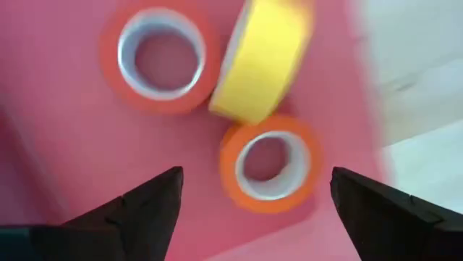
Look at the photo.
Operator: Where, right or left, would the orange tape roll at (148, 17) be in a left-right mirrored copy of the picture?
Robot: right
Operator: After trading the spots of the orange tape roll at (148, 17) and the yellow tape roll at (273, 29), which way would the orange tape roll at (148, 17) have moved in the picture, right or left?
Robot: right
